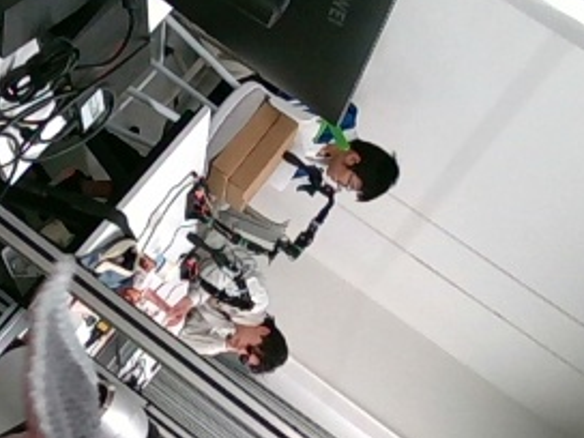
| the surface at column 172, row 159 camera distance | 2.32 m |
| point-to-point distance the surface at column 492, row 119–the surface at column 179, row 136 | 1.54 m |
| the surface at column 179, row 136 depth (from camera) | 2.29 m |
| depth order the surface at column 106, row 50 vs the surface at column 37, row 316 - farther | the surface at column 106, row 50 |
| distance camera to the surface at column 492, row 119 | 3.39 m |
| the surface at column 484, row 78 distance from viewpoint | 3.26 m |
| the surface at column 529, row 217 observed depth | 3.72 m |
